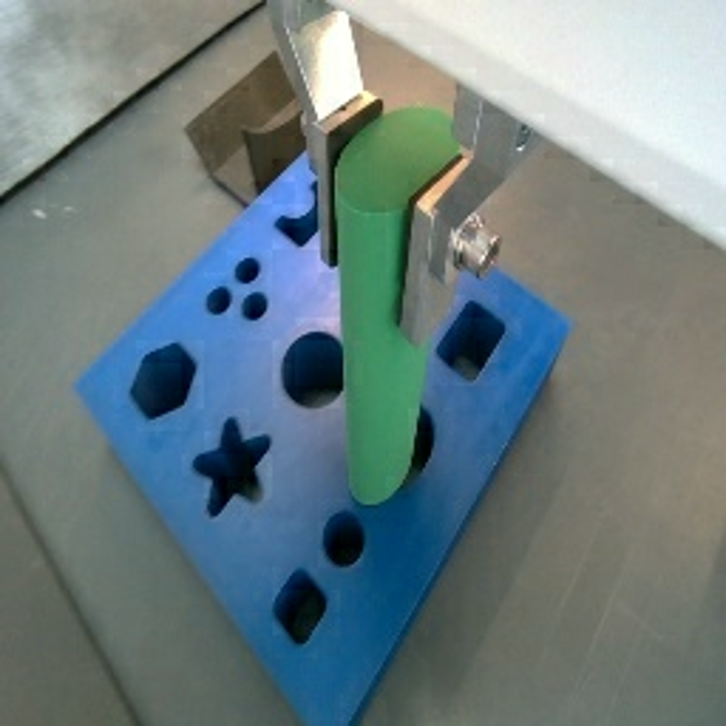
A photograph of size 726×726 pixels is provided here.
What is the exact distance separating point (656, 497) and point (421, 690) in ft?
0.579

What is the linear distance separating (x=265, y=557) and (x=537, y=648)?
6.28 inches

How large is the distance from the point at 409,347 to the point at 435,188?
0.185ft

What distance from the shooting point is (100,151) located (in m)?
0.470

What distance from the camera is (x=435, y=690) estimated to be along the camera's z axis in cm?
24.7

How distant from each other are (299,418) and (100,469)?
0.160 m

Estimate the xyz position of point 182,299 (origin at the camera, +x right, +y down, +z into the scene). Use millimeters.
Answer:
(-120, -35, 310)

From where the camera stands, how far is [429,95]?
0.472 metres

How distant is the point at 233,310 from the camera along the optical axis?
0.994 feet

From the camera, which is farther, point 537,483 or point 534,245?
point 534,245

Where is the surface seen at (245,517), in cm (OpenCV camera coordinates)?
(-6.0, 6.2, 24.3)

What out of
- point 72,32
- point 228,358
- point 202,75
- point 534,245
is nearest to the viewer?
point 228,358

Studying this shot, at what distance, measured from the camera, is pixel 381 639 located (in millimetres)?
213

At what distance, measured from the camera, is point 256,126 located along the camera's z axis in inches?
17.79

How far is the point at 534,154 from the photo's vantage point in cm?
42.4

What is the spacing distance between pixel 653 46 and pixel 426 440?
232 millimetres

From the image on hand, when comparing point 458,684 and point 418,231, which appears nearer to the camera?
point 418,231

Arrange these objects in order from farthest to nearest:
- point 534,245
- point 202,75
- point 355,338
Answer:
1. point 202,75
2. point 534,245
3. point 355,338

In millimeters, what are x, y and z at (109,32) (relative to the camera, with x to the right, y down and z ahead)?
(-264, -270, 474)

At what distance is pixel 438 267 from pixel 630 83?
5.8 centimetres

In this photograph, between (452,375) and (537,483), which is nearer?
(452,375)

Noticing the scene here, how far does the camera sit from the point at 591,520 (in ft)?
0.917

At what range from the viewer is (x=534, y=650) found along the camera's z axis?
252 millimetres
